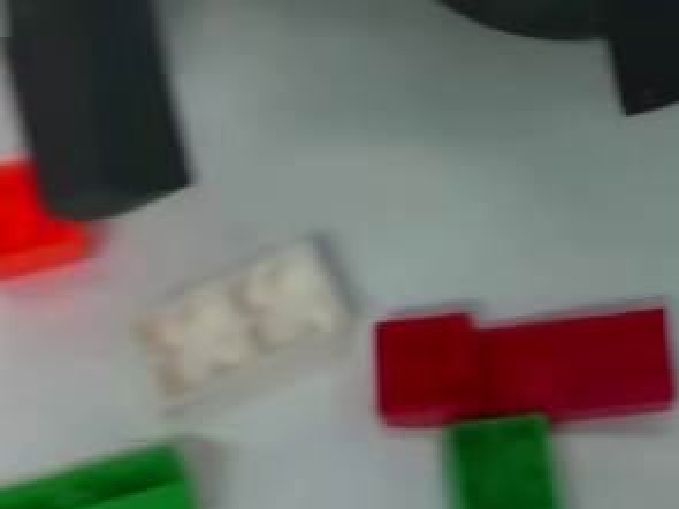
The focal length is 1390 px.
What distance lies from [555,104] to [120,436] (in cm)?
9.8

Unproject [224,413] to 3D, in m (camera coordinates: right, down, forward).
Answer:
(-0.019, 0.026, 0.228)

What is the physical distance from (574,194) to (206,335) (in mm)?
71

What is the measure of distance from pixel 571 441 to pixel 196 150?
0.081 metres

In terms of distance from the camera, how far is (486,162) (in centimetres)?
24.9

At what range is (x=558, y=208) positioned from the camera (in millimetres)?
248

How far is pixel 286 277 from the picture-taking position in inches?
9.21

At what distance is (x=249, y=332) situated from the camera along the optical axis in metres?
0.233

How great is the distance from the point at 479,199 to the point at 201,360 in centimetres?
5.7

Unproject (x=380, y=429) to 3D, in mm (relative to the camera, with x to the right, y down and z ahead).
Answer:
(7, 29, 230)

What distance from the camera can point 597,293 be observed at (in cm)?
24.3

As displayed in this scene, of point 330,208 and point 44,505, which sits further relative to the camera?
point 330,208

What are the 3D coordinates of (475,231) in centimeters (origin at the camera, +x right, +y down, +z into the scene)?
(2.4, -0.4, 24.4)

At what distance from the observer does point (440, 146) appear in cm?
25.0

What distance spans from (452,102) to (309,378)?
5.9 cm

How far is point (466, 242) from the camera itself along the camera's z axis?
0.243m

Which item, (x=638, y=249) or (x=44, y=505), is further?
(x=638, y=249)

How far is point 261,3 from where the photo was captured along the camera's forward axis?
256 millimetres

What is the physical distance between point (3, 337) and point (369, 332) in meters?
0.059

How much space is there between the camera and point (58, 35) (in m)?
0.147

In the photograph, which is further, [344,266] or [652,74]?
[344,266]
